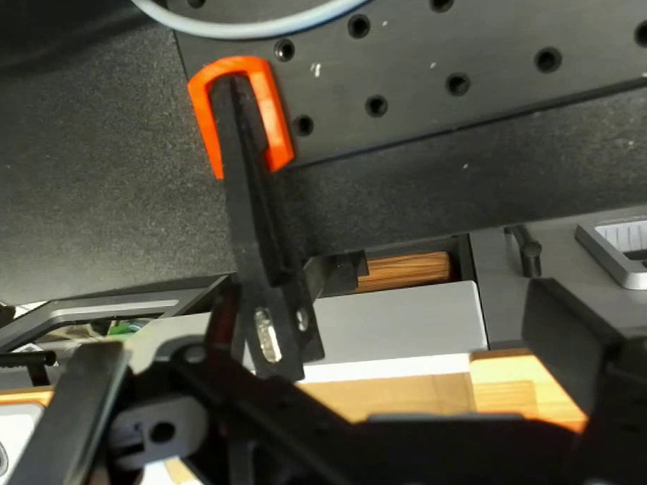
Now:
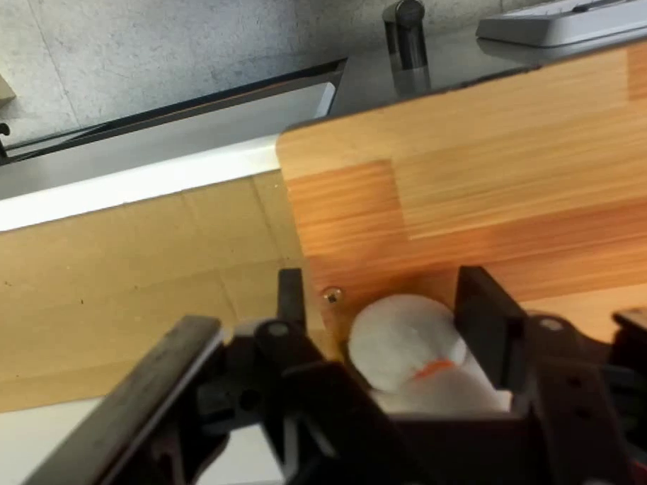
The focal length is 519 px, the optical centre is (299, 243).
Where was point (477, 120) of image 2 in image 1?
hidden
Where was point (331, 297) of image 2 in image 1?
hidden
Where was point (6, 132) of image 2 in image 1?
hidden
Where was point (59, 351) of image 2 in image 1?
hidden
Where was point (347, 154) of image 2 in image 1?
[509, 375]
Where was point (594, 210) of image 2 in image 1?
out of view
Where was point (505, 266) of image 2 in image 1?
hidden
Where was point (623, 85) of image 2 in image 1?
out of view
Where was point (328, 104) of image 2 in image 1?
[480, 311]
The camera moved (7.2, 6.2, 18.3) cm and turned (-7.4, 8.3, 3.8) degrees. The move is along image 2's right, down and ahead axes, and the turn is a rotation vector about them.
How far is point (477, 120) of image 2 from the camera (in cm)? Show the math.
Match in image 1: hidden, so can't triangulate
Depth ~ 16.2 cm
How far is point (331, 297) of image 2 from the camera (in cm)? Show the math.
Match in image 1: hidden, so can't triangulate
Depth ~ 19.4 cm
